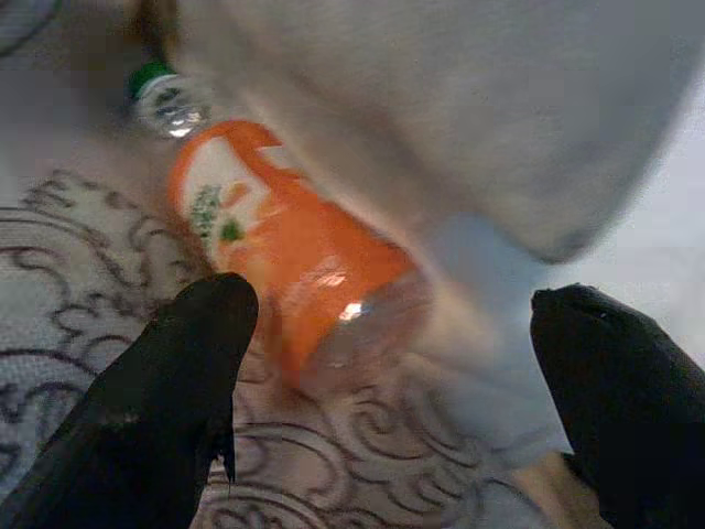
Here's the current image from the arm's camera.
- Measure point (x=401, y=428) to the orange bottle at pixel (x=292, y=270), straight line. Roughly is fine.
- 0.06 m
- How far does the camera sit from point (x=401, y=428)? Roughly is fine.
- 0.15 m
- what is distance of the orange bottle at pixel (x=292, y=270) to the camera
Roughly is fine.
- 0.13 m
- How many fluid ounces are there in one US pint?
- There are 16 US fluid ounces in one US pint.
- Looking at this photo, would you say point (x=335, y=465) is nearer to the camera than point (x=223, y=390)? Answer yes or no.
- No
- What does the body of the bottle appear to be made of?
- Clear plastic
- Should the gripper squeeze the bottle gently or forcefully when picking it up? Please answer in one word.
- Gently
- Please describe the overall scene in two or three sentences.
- A bottle with an orange label and a green cap lies on a light surface decorated with dark, swirling patterns. Two black gripper fingers extend into view from the lower left and lower right. A large, blurry, greyish object occupies the upper right of the scene.
